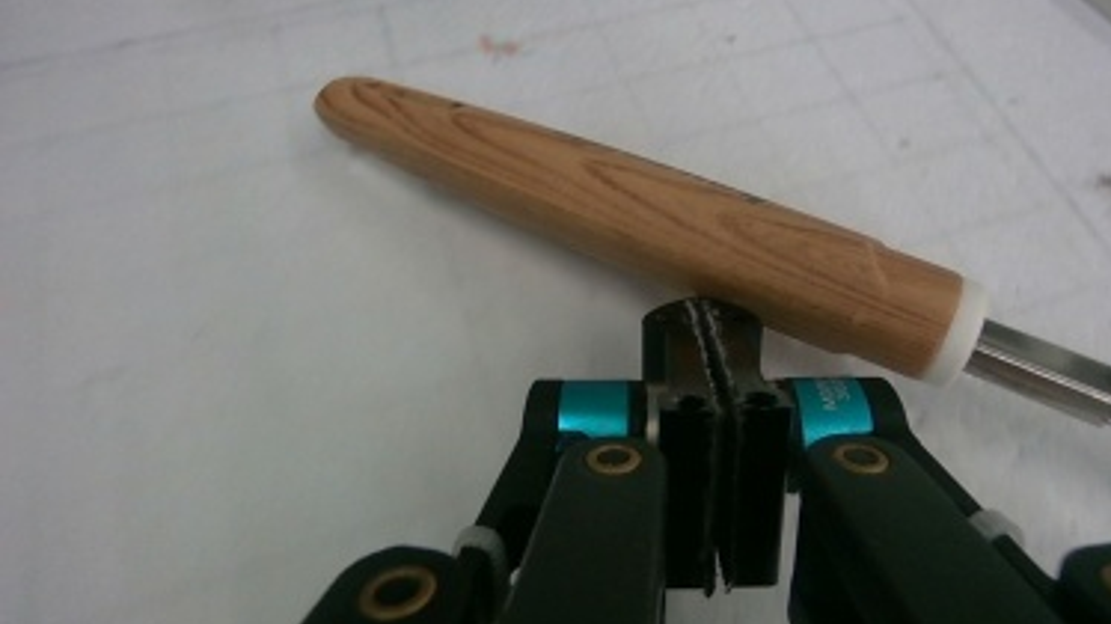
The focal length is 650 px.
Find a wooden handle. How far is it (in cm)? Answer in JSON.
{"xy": [640, 224], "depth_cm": 10.3}
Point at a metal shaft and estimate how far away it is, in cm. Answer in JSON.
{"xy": [1097, 384], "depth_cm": 10.7}
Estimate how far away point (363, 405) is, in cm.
11.0
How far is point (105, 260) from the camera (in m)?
0.121
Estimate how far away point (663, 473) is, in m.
0.068
